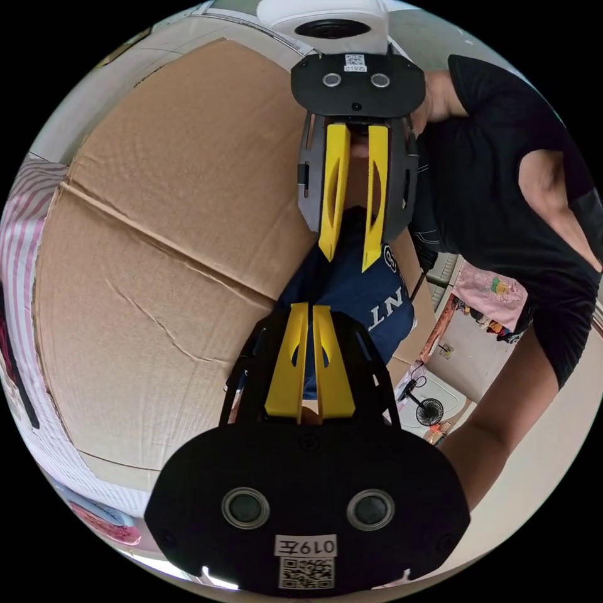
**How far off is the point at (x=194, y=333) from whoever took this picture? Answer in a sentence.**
The camera is separated from the point at (x=194, y=333) by 162 mm.

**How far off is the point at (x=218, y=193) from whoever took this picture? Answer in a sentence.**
The camera is separated from the point at (x=218, y=193) by 126 mm.

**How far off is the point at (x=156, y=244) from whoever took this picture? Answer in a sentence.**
The camera is separated from the point at (x=156, y=244) by 112 mm.

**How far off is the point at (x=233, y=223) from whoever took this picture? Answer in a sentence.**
The camera is separated from the point at (x=233, y=223) by 145 mm.

